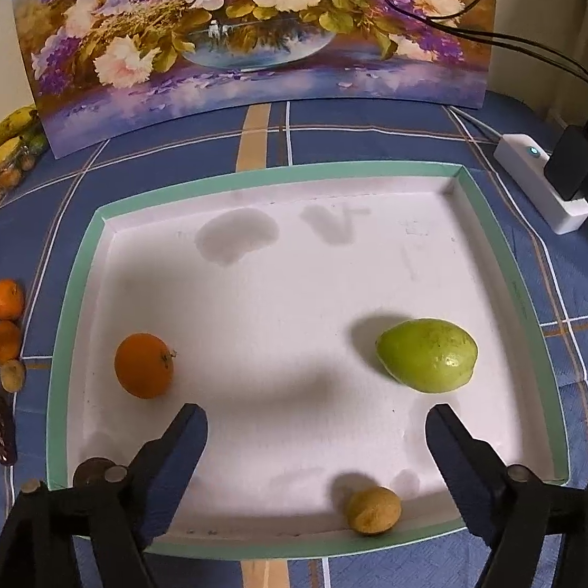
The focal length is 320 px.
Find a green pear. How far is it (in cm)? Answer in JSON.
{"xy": [428, 354], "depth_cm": 14.7}
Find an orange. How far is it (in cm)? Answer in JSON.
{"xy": [143, 366], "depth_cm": 15.2}
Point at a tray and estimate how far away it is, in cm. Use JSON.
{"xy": [73, 286], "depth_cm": 17.9}
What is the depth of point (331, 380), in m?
0.178
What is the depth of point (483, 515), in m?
0.064
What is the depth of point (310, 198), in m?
0.231
